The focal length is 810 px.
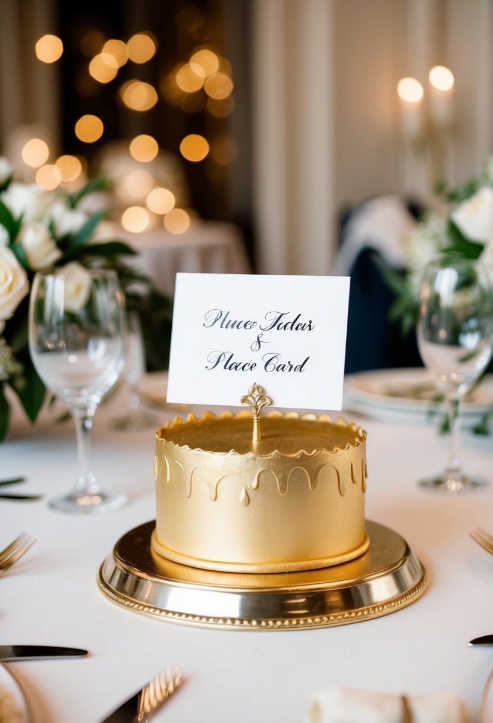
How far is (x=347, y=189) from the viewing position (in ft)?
20.1

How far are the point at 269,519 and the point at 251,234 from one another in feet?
20.9

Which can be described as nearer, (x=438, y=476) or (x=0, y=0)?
(x=438, y=476)

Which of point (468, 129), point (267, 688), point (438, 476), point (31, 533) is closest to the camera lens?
point (267, 688)

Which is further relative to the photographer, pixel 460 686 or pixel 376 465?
pixel 376 465

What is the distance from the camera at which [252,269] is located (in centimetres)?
674

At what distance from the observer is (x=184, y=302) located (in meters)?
0.69

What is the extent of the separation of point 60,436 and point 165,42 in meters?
6.24

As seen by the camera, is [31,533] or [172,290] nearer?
[31,533]

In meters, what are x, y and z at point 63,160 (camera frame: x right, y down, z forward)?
(-1.58, -1.73, 6.97)

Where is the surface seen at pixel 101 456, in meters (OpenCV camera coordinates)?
(-0.21, 0.14, 1.15)

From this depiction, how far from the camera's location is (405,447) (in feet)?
3.81

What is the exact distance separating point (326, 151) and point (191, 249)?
2.24 meters

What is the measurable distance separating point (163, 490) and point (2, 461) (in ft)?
1.78

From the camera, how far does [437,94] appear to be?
5.76 metres

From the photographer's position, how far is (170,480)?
0.65 m

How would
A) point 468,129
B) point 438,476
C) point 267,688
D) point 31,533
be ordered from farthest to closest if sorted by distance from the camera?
point 468,129
point 438,476
point 31,533
point 267,688

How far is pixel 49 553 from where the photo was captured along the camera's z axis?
774 millimetres

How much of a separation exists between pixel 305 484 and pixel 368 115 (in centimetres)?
593

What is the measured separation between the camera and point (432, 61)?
5.97 metres

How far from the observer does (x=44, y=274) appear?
92 cm

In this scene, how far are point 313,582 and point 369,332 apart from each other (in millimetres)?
2292

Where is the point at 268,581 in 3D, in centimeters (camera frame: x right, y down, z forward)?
(2, 17, 61)
